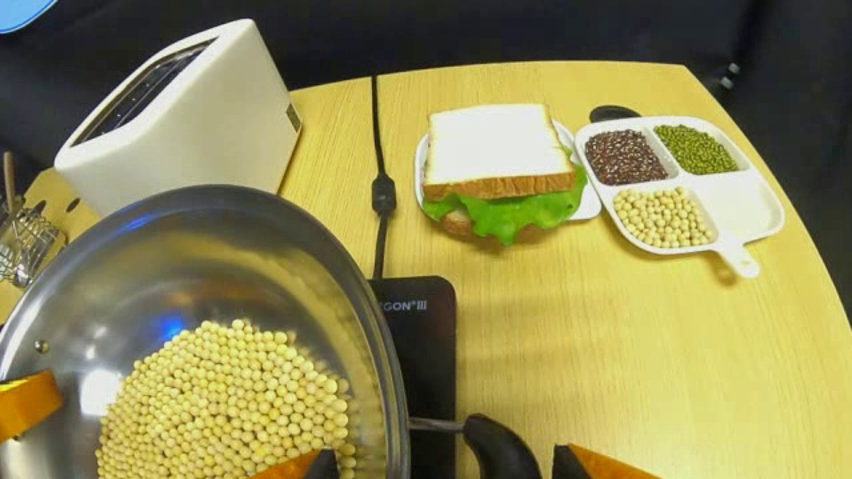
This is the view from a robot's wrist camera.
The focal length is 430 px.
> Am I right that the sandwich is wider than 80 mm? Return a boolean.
True
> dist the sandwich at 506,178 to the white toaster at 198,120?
Approximately 221 mm
